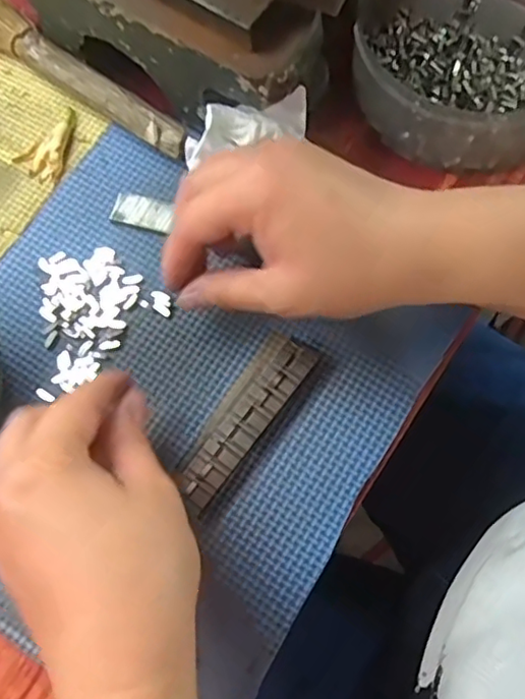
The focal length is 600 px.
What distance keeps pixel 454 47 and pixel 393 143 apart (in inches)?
3.11

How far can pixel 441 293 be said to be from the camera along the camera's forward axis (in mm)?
260

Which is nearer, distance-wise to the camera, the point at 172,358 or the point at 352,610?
the point at 172,358

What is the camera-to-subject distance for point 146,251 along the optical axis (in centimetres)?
33.8

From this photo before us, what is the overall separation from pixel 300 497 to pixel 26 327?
0.17 metres

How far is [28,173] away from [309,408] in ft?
0.70

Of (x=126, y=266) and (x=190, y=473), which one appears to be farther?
(x=126, y=266)

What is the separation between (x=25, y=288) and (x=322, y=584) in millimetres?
297

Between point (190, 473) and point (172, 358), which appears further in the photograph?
point (172, 358)

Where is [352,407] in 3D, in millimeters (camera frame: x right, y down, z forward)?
(46, 30, 300)

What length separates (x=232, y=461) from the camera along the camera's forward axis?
284 mm

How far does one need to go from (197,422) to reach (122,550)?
105 mm

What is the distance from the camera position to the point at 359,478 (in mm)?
288

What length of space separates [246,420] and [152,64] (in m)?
0.20

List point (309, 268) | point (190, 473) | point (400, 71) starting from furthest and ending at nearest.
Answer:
1. point (400, 71)
2. point (190, 473)
3. point (309, 268)

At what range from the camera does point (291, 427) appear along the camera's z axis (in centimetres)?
29.9

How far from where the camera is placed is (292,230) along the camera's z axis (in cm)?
24.6

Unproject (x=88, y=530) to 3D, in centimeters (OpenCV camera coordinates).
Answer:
(-6.0, 6.3, 20.3)

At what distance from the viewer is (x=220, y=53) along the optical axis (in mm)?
300

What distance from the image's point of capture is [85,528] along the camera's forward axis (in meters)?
0.20

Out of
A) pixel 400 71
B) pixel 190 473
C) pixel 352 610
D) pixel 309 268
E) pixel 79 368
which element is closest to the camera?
pixel 309 268

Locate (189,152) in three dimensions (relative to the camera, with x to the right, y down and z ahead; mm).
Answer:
(-39, -105, 341)

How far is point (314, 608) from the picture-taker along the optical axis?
425mm
